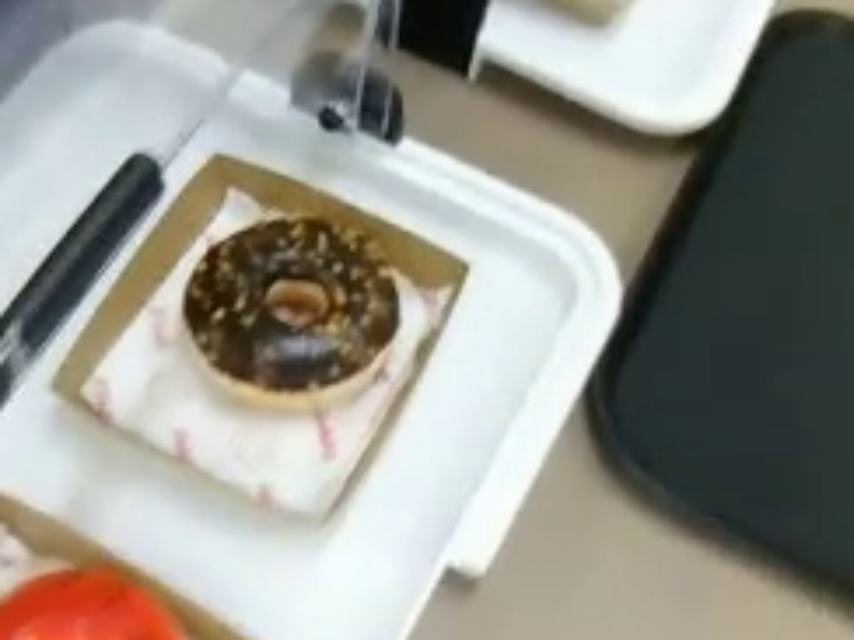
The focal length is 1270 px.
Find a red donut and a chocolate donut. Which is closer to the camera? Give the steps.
Red donut: at (89, 624), depth ~ 46.1 cm
Chocolate donut: at (292, 302), depth ~ 54.5 cm
Comparison: 46.1 < 54.5
Closer to the camera: red donut
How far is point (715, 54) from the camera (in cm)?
63.2
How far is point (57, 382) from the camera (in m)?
0.524
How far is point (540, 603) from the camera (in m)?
0.519
